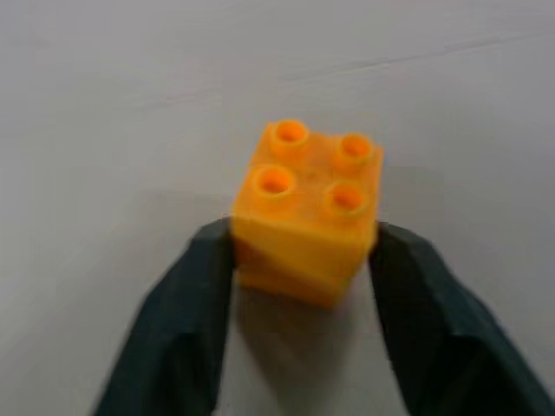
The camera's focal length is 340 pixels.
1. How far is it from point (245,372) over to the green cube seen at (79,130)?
This photo doesn't show any green cube.
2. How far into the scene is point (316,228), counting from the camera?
Point (316,228) sits about 8.0 cm away.
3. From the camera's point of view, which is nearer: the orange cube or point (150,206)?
It looks like the orange cube is nearer.
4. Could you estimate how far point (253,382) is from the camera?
Roughly 8.6 cm from the viewpoint.
